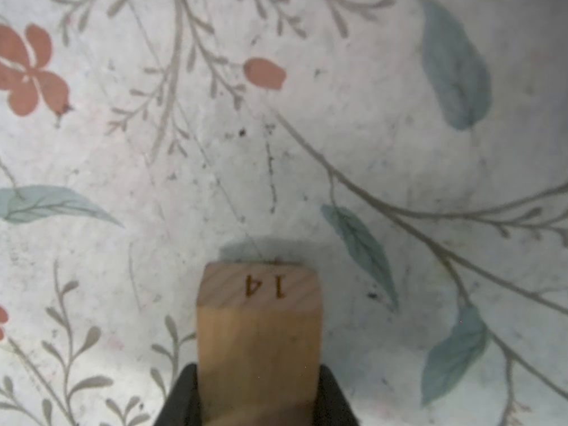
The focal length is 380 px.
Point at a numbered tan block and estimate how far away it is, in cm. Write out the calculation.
Position in the image: (261, 303)
Edge pixels: (199, 389), (316, 389)
Apparent size = 316 − 199 = 117 px
Real size ≈ 2.5 cm
Distance = focal length × real size / apparent size = 380 × 2.5 / 117 = 8.1 cm
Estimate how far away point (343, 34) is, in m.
0.07
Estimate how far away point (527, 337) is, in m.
0.09
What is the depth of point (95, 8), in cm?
7.2
